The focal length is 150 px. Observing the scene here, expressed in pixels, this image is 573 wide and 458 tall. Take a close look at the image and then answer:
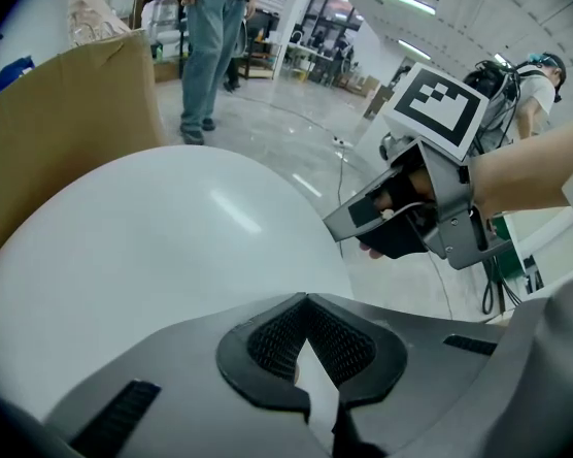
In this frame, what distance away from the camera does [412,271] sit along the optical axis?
825 mm

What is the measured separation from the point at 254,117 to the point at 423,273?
6.253 feet

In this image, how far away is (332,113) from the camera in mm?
1850

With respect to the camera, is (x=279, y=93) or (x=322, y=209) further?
(x=279, y=93)

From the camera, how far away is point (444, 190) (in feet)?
0.233

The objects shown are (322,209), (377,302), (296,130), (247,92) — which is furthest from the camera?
(247,92)

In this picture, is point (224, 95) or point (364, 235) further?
point (224, 95)

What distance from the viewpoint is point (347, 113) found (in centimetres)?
209.0

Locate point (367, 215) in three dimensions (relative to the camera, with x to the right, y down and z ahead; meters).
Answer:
(0.066, -0.011, 0.117)

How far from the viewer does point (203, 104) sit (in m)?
0.763

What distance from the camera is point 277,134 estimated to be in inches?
46.23

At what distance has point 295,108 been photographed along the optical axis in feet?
5.216

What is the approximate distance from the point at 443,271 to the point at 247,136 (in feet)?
6.259

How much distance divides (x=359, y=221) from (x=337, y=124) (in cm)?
212.6

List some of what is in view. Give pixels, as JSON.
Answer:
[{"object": "smooth lid", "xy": [155, 232]}]

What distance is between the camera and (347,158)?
4.189 feet

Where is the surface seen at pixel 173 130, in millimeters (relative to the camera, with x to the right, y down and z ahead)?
(-872, -718, 922)

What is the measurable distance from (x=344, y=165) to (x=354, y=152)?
361mm
